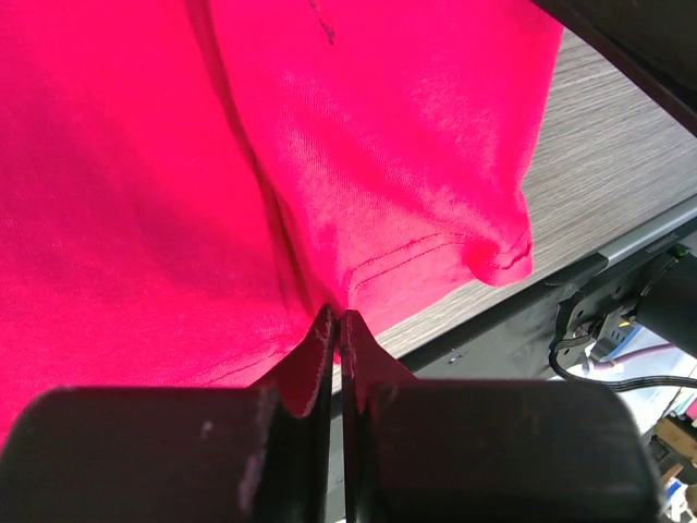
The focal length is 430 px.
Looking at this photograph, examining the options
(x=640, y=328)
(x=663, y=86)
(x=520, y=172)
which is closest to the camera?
(x=663, y=86)

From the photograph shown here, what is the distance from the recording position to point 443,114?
143mm

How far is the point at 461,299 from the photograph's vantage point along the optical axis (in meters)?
0.219

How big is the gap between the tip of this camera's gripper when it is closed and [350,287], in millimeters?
16

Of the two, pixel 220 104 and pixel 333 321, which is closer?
pixel 220 104

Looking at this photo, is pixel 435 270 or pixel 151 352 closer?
pixel 151 352

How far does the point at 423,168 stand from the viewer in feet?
0.479

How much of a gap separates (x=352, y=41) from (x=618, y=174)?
0.192 m

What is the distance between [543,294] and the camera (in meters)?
0.264

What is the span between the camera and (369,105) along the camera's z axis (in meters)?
0.126

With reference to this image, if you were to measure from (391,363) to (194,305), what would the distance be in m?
0.072

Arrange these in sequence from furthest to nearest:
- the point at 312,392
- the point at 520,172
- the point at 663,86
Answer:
the point at 520,172, the point at 663,86, the point at 312,392

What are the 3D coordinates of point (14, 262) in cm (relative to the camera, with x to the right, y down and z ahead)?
(-8.1, 0.0, 10.2)

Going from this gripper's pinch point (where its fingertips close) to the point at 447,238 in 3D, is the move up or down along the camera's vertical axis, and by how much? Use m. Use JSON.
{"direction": "up", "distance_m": 0.029}

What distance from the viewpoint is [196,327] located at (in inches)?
5.52

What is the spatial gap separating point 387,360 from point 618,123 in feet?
0.627

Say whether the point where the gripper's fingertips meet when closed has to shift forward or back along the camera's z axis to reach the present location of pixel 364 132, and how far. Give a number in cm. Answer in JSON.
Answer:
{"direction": "back", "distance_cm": 2.2}

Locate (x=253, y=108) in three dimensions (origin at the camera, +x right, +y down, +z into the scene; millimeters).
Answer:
(-24, -39, 108)

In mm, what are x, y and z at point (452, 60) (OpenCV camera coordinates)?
(32, -64, 133)

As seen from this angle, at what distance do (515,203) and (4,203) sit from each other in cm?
16.8

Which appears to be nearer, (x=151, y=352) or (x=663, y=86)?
(x=663, y=86)

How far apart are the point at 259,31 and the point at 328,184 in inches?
1.86

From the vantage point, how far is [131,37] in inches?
3.57

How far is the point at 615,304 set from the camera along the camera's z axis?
313 millimetres

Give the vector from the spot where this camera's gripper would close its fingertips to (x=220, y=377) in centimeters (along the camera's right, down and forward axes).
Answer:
(-4.5, 2.4, 0.9)

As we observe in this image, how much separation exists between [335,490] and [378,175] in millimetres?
92

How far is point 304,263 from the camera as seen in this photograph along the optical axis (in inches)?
5.76
